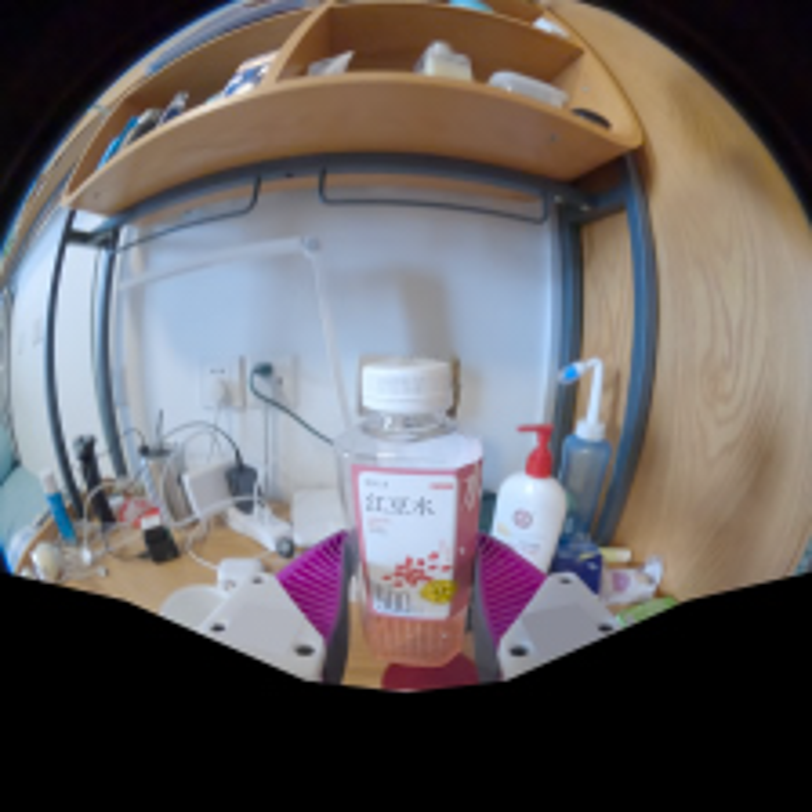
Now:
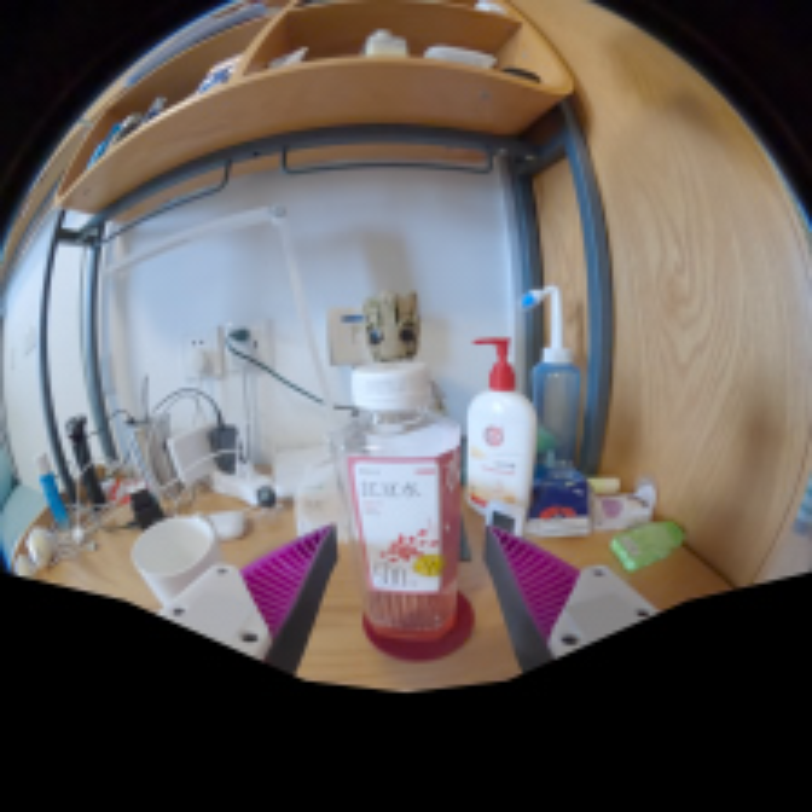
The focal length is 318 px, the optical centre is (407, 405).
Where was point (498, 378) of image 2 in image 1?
[535, 465]
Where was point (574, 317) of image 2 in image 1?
[611, 385]
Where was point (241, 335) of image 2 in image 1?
[264, 370]
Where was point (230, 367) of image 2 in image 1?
[251, 401]
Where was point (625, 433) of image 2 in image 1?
[644, 511]
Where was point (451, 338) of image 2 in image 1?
[482, 393]
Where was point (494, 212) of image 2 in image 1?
[538, 260]
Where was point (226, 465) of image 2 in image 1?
[244, 507]
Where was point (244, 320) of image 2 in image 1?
[268, 354]
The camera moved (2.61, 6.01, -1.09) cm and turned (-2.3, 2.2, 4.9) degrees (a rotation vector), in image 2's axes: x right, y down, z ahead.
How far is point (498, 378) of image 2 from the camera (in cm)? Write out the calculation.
Match in image 1: (535, 465)
Lens distortion: too large to triangulate
Estimated depth ≈ 29.6 cm
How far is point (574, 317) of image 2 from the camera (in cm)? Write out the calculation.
Match in image 1: (611, 385)
Lens distortion: too large to triangulate
Estimated depth ≈ 39.9 cm
